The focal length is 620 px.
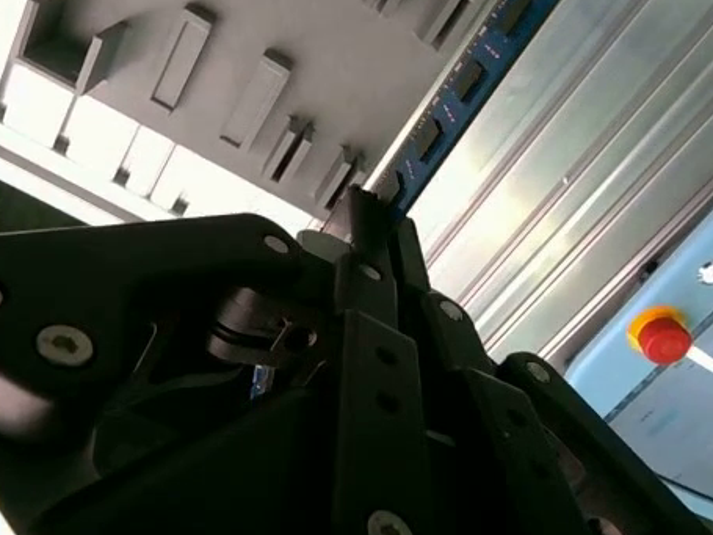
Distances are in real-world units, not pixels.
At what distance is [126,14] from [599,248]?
1.052 feet

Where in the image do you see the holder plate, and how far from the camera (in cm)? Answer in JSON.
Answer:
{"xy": [254, 2], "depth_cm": 32.7}

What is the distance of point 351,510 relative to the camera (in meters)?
0.068

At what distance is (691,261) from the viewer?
0.383 metres

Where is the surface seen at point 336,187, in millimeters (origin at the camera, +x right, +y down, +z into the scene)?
(-12, -46, 359)

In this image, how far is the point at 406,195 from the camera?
0.161 meters

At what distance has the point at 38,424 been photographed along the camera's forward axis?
0.068 m

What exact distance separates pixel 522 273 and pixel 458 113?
284 millimetres

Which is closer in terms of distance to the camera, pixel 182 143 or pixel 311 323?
pixel 311 323

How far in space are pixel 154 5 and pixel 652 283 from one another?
0.334 metres

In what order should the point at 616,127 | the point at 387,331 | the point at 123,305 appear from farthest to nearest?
the point at 616,127 → the point at 387,331 → the point at 123,305

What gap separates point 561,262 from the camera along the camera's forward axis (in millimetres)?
421

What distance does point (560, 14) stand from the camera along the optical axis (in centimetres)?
34.1

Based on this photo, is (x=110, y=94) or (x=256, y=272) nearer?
(x=256, y=272)

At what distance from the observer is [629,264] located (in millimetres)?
421

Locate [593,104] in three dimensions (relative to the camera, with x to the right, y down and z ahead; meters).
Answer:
(0.137, -0.095, 0.367)

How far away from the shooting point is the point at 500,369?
0.128 m

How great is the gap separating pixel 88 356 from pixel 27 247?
0.022 meters

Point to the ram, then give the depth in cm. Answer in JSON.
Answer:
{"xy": [480, 65], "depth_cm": 15.6}
